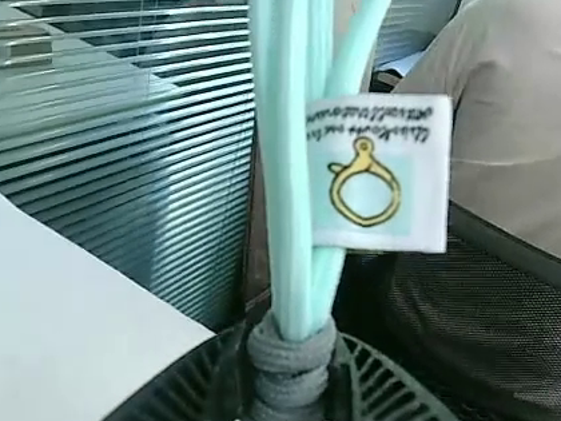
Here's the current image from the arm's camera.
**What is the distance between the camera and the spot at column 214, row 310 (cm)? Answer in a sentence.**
The z-distance from the camera to the spot at column 214, row 310 is 159.1 cm.

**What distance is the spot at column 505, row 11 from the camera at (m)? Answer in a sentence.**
The spot at column 505, row 11 has a depth from the camera of 0.770 m.

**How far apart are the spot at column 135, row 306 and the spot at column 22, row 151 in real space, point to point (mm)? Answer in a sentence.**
In the real scene, the spot at column 135, row 306 and the spot at column 22, row 151 are separated by 406 mm, point to point.

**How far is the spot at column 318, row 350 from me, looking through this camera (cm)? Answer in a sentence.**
Seen from the camera, the spot at column 318, row 350 lies at a depth of 12.4 cm.

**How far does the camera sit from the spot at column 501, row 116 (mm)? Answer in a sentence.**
The distance from the camera to the spot at column 501, row 116 is 767 mm.

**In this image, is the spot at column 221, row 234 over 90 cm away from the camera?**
yes

